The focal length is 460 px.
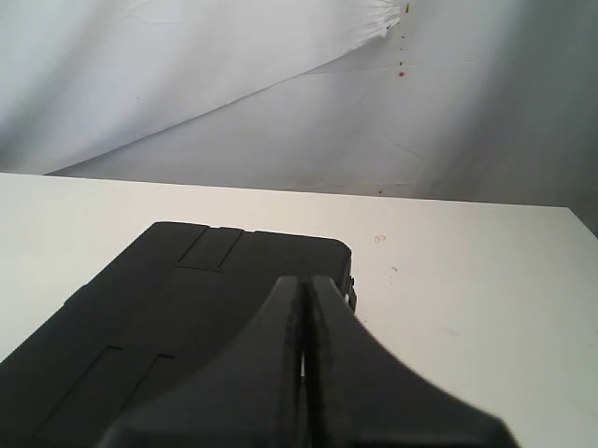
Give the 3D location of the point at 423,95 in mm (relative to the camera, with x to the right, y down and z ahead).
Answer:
(247, -216, 908)

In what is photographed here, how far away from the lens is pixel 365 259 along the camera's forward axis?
1.787ft

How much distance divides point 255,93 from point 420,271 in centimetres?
55.5

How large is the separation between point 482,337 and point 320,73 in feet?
2.046

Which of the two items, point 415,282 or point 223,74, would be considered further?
point 223,74

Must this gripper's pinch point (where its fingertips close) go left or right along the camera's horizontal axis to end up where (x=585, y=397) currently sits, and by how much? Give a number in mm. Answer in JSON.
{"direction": "right", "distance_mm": 228}

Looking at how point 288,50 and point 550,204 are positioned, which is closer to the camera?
point 288,50

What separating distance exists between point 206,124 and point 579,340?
76.5cm

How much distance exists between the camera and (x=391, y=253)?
1.833ft

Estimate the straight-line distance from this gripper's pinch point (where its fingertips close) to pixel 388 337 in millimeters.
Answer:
328

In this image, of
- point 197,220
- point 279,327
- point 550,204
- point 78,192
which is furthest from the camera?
point 550,204

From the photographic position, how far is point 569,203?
0.962 m

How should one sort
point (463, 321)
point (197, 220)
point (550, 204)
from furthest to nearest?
1. point (550, 204)
2. point (197, 220)
3. point (463, 321)

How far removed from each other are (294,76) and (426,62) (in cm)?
25.4

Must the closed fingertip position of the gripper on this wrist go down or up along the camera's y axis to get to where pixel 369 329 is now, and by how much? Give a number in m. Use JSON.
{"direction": "down", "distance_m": 0.083}

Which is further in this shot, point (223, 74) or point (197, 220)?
point (223, 74)

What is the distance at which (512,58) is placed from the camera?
86.5 cm

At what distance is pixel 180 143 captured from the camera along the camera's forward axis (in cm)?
99.2

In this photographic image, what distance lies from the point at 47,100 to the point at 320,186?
598 millimetres

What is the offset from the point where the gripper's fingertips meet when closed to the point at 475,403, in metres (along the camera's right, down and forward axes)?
(0.136, 0.120, 0.241)

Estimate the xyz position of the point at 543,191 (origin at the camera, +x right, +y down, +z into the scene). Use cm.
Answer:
(50.7, -2.8, 95.9)

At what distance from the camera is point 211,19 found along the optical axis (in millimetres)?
880

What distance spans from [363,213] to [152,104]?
1.775ft

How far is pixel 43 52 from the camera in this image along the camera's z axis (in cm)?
92.5

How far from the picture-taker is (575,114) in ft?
2.918

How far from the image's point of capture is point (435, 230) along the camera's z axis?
61.4 centimetres

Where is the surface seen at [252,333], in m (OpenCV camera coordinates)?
(-0.008, 0.024, 0.086)
